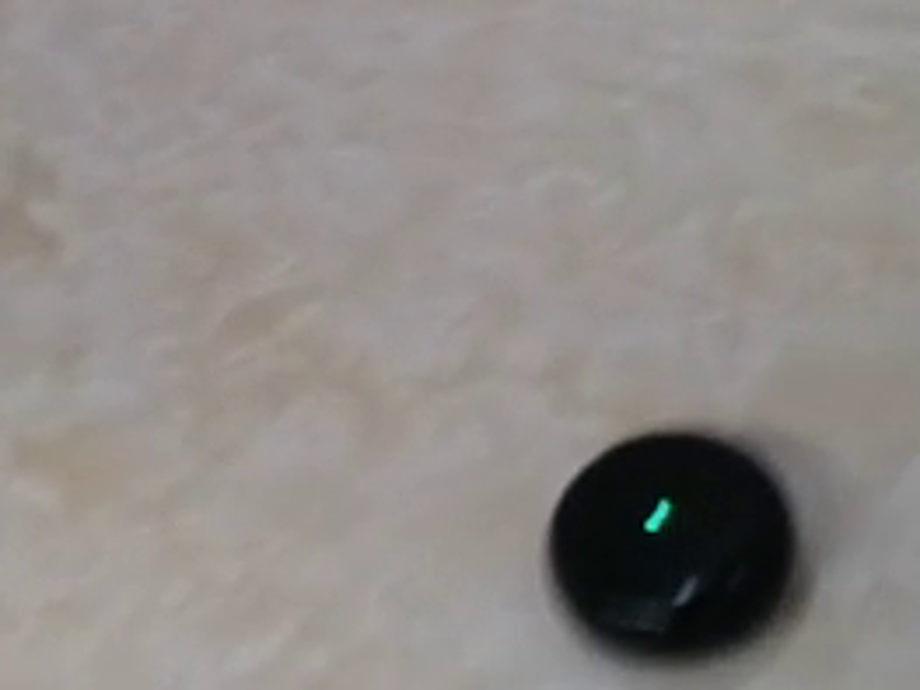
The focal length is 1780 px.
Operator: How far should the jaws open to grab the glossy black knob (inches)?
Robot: 1.9
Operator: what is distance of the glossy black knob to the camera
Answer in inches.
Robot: 13.3
